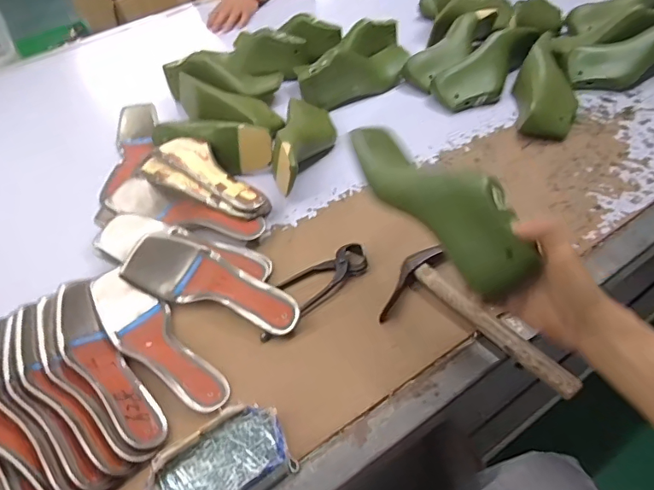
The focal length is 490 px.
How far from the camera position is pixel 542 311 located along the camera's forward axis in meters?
0.434

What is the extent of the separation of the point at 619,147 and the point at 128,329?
73.4cm

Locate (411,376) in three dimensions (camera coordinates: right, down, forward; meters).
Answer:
(0.090, 0.141, 0.519)

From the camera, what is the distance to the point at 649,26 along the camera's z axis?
843 millimetres

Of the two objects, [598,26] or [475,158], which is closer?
[475,158]

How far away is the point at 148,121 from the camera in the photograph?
0.863 meters

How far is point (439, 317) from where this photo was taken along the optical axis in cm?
56.4

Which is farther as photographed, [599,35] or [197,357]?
[599,35]

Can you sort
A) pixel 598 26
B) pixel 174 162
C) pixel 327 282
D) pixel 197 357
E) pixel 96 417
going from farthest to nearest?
1. pixel 598 26
2. pixel 174 162
3. pixel 327 282
4. pixel 197 357
5. pixel 96 417

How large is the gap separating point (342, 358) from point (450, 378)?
11.7 cm

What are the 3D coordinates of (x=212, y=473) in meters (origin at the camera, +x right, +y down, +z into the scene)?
(-0.110, 0.219, 0.465)

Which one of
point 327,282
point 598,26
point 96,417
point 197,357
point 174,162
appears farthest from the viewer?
point 598,26

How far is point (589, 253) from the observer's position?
1.969ft

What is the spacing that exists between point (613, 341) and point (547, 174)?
371 millimetres

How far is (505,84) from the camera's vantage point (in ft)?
2.816

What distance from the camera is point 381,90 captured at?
90.0 centimetres

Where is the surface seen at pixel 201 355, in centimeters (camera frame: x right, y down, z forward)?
(-14.4, 12.6, 55.4)

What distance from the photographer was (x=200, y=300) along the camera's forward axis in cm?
59.9

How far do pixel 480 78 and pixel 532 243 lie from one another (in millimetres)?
509

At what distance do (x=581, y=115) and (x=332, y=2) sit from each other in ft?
2.592

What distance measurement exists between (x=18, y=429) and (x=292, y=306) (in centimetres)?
29.5

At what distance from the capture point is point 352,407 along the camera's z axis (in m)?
0.501

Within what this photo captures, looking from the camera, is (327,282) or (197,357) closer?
(197,357)
